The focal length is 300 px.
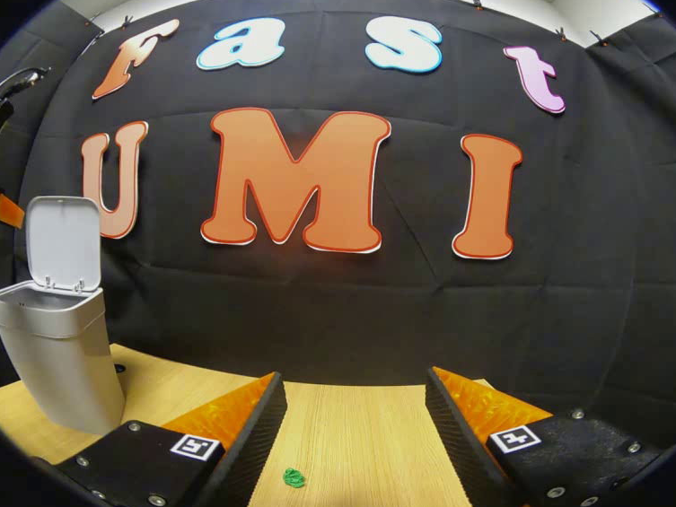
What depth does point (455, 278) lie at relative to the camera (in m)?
0.562

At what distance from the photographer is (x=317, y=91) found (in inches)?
19.72

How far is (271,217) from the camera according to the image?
20.99 inches

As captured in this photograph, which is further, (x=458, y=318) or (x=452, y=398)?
(x=458, y=318)

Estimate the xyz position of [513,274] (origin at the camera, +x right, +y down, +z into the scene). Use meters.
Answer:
(0.397, 0.055, 0.560)

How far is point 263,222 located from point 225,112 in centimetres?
28.4

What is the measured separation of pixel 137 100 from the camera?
0.498 metres

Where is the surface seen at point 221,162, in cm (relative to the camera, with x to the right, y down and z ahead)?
(-23.5, -20.5, 51.6)

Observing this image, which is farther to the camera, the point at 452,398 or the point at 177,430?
the point at 452,398

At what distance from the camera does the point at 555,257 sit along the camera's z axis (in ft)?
1.809

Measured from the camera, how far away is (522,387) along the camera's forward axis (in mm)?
613

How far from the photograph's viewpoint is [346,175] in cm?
51.5

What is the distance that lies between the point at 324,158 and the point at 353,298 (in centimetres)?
31.7

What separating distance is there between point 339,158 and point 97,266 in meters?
0.537

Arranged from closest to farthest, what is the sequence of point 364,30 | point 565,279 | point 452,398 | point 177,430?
1. point 177,430
2. point 452,398
3. point 364,30
4. point 565,279

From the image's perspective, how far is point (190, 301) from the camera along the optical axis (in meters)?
0.585

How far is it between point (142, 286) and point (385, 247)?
577mm

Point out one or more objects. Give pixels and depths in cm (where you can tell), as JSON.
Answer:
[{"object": "small green scrap", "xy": [294, 478]}, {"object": "white desktop bin", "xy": [59, 353]}, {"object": "wooden table", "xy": [361, 455], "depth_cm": 38.7}]
